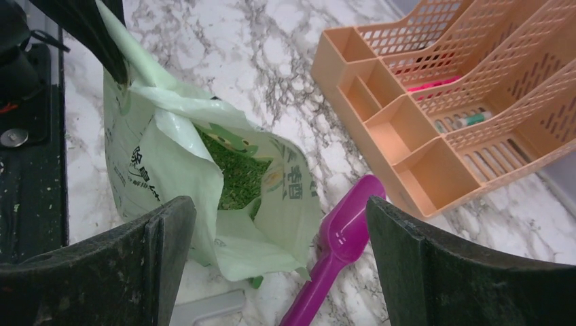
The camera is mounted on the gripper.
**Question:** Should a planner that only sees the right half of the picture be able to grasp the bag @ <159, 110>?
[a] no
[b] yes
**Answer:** a

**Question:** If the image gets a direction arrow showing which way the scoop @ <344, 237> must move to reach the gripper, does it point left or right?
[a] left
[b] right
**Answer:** a

